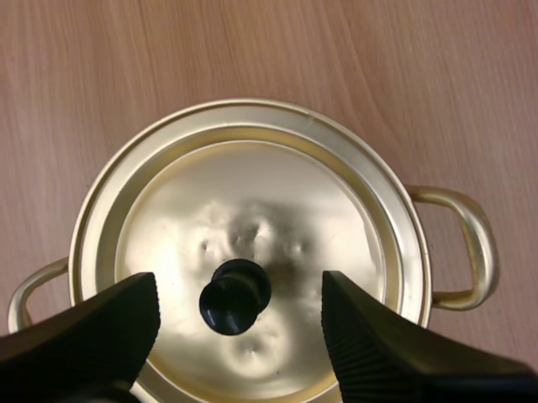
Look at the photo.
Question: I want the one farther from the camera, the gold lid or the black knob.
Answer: The gold lid

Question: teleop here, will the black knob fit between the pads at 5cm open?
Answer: Yes

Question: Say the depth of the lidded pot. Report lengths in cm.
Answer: 12.3cm

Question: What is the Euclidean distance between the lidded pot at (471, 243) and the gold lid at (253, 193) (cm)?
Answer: 9.5cm

